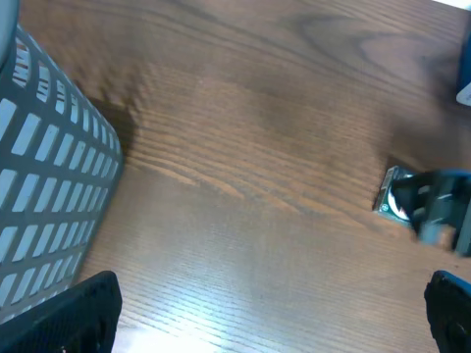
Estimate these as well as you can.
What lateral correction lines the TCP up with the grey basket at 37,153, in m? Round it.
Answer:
With respect to the gripper tips, the lateral displacement of the grey basket at 37,153 is 0.15 meters to the left.
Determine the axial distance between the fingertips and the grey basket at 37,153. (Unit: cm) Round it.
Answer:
To be level with the grey basket at 37,153, the gripper must still advance 12 centimeters.
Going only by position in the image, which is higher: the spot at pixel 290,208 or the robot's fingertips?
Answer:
In the image, the spot at pixel 290,208 appears higher than the robot's fingertips.
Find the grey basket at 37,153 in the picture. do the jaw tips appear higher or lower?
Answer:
In the picture, the jaw tips appear lower than the grey basket at 37,153.
